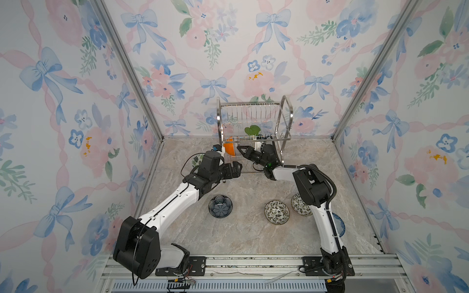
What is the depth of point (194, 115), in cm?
113.5
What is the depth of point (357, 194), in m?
1.020
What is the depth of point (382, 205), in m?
0.858
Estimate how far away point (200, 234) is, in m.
0.842
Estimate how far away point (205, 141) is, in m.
1.209
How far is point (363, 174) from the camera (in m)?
0.993
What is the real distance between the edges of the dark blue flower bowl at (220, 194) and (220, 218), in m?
0.111
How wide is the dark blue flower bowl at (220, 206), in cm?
11.4
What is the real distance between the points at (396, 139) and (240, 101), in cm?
76.5
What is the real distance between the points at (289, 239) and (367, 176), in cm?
54.1
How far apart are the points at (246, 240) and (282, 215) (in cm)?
20.9
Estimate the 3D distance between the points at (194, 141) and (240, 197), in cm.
49.5
